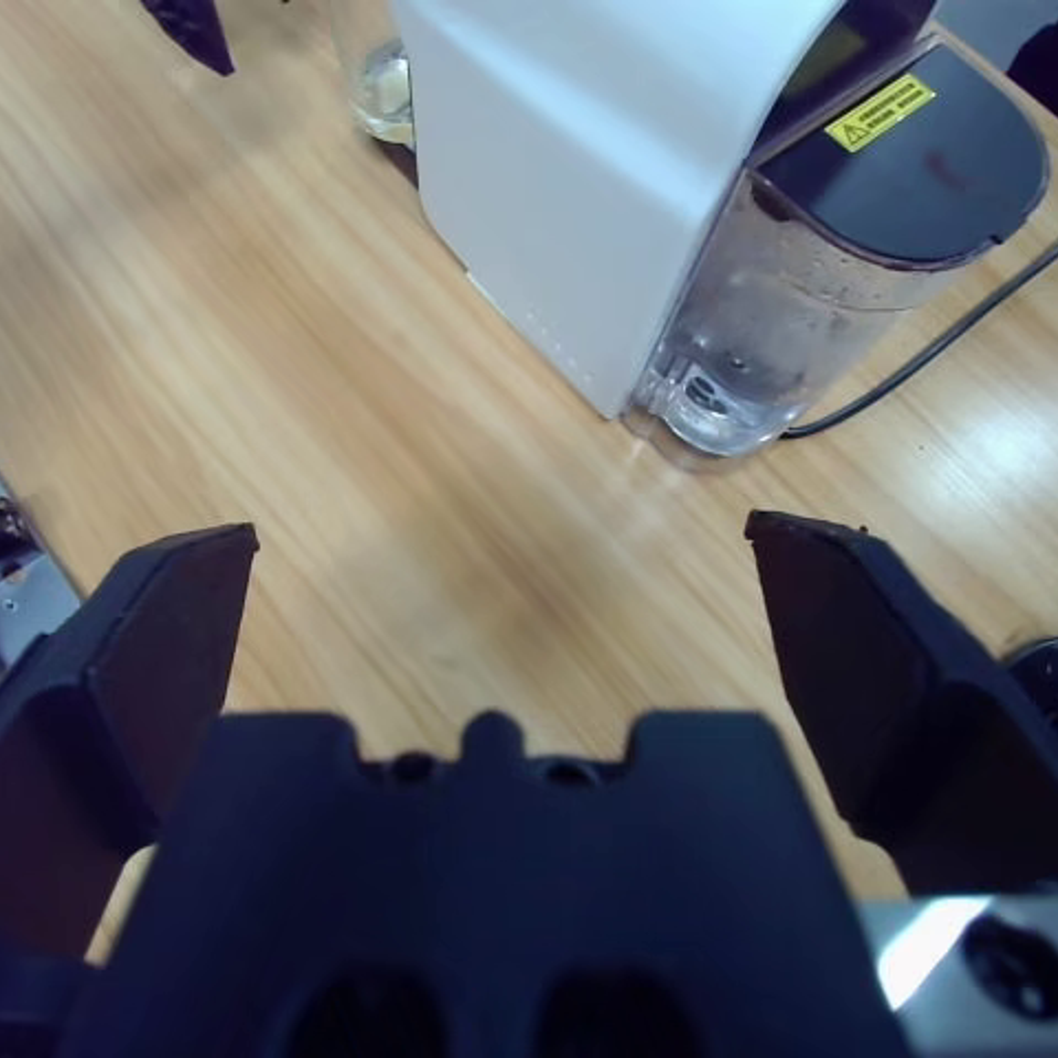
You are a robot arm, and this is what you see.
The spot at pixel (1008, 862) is 25.4 cm above the tabletop.
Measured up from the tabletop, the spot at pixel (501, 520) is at 0.0 cm.
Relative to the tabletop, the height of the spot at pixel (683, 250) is 13.0 cm.
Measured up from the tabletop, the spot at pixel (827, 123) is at 16.7 cm.
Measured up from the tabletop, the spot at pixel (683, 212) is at 14.3 cm.
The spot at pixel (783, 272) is 14.4 cm above the tabletop.
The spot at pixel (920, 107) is 16.6 cm above the tabletop.
